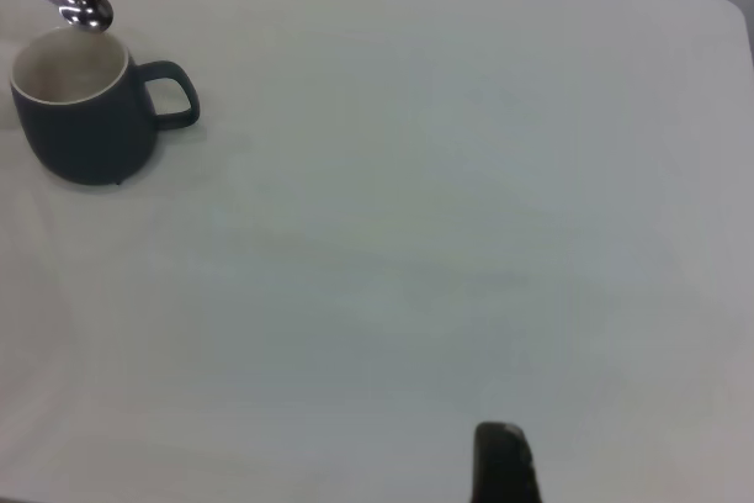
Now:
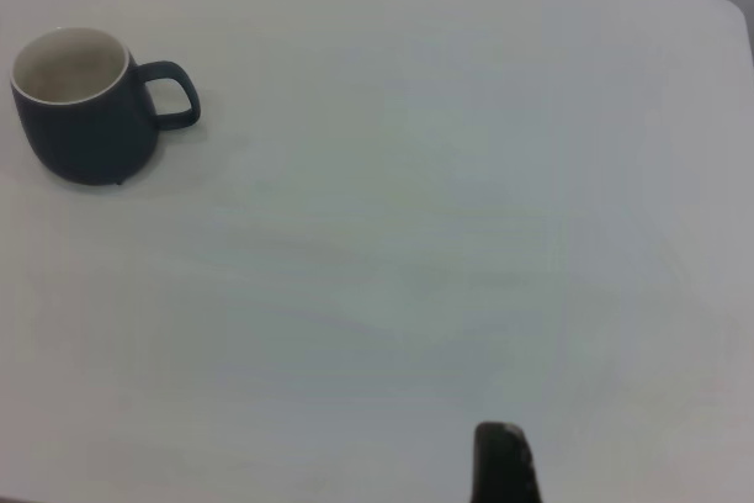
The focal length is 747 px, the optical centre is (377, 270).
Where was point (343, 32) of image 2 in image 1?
[342, 32]
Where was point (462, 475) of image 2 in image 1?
[461, 475]
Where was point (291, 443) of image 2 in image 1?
[290, 443]
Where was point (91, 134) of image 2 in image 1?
[91, 135]
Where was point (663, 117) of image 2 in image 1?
[663, 118]
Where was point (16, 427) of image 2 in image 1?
[15, 427]
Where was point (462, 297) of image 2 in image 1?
[461, 298]
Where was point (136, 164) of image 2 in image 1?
[135, 164]
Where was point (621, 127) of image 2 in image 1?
[621, 127]
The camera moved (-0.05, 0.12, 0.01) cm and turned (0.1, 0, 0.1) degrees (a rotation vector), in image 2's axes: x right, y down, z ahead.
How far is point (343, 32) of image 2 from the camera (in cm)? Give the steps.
In image 1: (342, 32)
Lens distortion: small
Without the rotation = (342, 32) rotated by (-0.1, 0, -0.1) degrees = (342, 33)
Shift in x = 342 - 343 = -1 px, too small to triangulate
Depth ≈ 66.0 cm
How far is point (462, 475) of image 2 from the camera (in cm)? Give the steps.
In image 1: (461, 475)
Lens distortion: small
Without the rotation = (461, 475) rotated by (-0.1, 0, -0.1) degrees = (461, 476)
Shift in x = 461 - 462 = -1 px, too small to triangulate
Depth ≈ 46.2 cm
